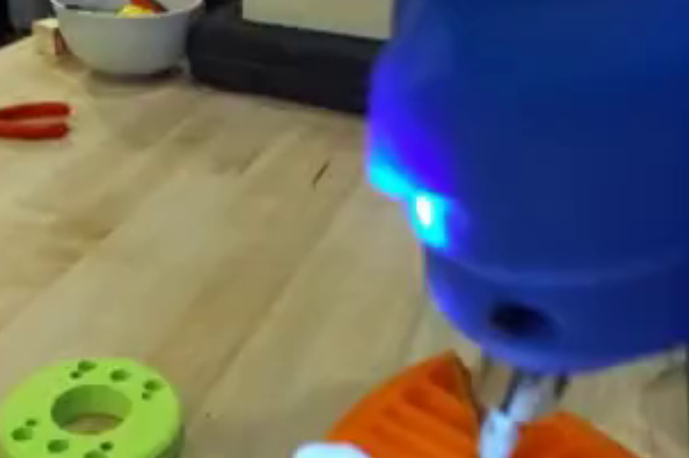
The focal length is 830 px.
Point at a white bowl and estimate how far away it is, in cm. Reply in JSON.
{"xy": [127, 44], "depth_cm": 81.1}
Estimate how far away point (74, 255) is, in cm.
56.1
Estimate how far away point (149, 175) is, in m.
0.672
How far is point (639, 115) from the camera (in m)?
0.064
